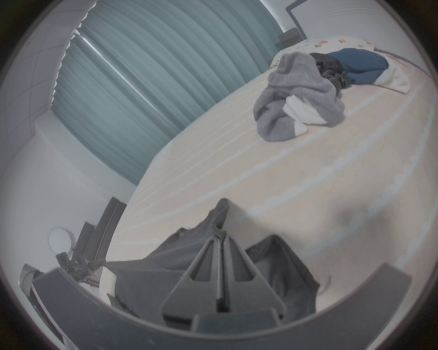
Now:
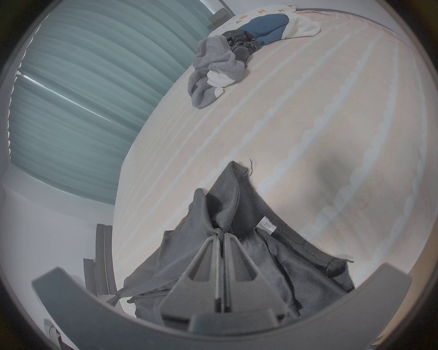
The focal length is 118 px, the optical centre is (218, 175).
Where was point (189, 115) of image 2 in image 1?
[248, 143]
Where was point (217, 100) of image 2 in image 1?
[295, 139]
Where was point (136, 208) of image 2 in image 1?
[151, 219]
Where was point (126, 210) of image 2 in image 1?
[141, 210]
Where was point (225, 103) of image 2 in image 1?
[309, 152]
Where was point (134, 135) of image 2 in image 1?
[176, 133]
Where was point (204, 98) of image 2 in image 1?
[275, 129]
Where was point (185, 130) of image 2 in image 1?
[239, 162]
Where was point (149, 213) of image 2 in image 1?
[162, 241]
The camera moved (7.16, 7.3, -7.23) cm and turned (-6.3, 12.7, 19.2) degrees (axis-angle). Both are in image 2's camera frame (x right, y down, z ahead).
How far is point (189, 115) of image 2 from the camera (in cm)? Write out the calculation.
Match in image 1: (248, 143)
Lens distortion: too large to triangulate
Depth by eye ≈ 35.2 cm
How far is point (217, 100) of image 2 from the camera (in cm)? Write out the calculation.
Match in image 1: (295, 139)
Lens distortion: too large to triangulate
Depth by eye ≈ 28.3 cm
